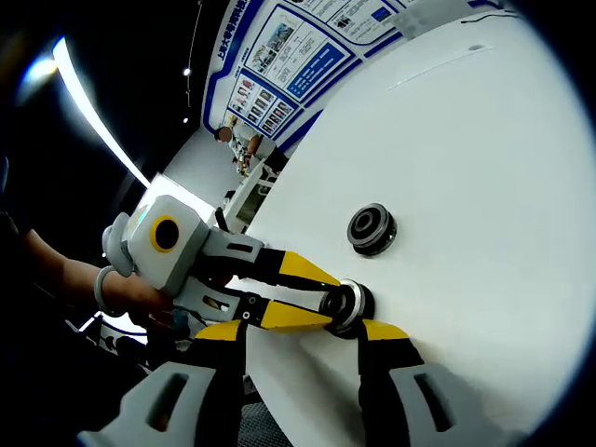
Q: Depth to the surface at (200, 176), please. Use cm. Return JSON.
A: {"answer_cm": 387.7}
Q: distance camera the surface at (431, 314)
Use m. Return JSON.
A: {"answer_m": 0.091}
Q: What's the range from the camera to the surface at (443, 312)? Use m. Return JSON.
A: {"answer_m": 0.084}
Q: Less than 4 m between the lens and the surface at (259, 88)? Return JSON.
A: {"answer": true}
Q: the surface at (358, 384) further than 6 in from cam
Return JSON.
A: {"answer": false}
